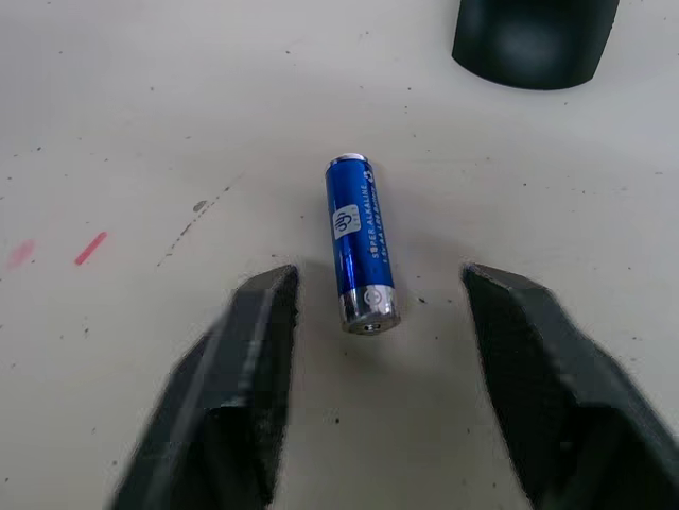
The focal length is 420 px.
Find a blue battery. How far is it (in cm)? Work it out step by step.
Location: (360, 242)
Endpoints: (333, 248), (385, 240)
Span in the image = √((385 - 333)² + (248 - 240)²) = 53 px
Physical span ≈ 1.3 cm
Distance = focal length × physical span / span in the image = 420 × 1.3 / 53 = 10.3 cm
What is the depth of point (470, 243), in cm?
11.2
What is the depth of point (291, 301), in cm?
9.5
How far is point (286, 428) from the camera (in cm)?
8.6
